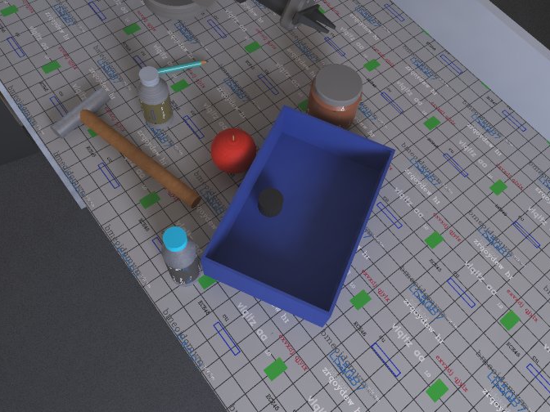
What is the depth value of the pen at pixel x=181, y=66?
1) 10.6cm 2) 92.3cm 3) 44.9cm 4) 21.8cm
2
The bottle at pixel x=180, y=257 nearer to the lens than the jar at pixel x=335, y=95?
1) No 2) Yes
2
How far away from the viewer does point x=526, y=386 sit?
1) 133.3cm 2) 245.6cm 3) 72.3cm
3
Report the point-to-point distance between the bottle at pixel x=180, y=257 and the pen at pixel x=181, y=66.
1) 11.8cm 2) 28.0cm 3) 43.1cm 4) 18.2cm
3
